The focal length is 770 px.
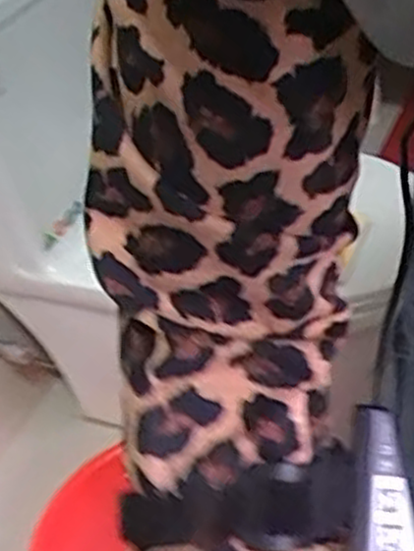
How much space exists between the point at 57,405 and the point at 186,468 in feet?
4.078

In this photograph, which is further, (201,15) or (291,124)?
(291,124)

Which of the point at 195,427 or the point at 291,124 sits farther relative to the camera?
the point at 195,427

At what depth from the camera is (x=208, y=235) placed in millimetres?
280

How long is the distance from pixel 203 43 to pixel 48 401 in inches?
51.83

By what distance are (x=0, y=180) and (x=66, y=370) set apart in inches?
19.94

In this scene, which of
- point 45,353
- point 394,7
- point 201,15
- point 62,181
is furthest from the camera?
point 45,353

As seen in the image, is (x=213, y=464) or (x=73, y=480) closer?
(x=213, y=464)

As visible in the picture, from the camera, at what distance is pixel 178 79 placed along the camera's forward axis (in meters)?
0.250

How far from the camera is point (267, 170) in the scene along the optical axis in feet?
0.875

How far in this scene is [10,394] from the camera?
139.8 cm

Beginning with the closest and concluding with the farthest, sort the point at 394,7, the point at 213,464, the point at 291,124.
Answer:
the point at 394,7, the point at 291,124, the point at 213,464

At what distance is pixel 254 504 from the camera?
0.307 meters

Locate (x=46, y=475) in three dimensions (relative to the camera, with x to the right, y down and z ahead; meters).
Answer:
(-0.308, 0.388, 1.517)

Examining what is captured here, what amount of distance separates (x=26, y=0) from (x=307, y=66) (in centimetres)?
80.8

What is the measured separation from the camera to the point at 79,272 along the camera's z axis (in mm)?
1142

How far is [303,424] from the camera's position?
316 mm

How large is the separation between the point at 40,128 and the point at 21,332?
1.443 ft

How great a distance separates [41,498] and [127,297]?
1.307m

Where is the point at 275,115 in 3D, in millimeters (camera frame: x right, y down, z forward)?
(23, -52, 252)

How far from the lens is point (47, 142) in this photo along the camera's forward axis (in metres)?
1.067

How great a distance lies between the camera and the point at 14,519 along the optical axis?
147.2 centimetres

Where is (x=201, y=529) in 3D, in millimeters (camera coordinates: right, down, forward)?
(-2, 101, 306)
